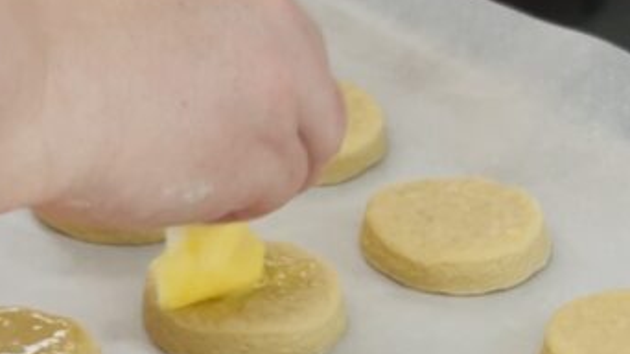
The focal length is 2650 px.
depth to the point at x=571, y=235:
0.870 m
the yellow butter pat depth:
0.811 m
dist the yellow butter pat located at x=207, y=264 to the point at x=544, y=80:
0.169 m
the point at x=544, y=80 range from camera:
0.916 m
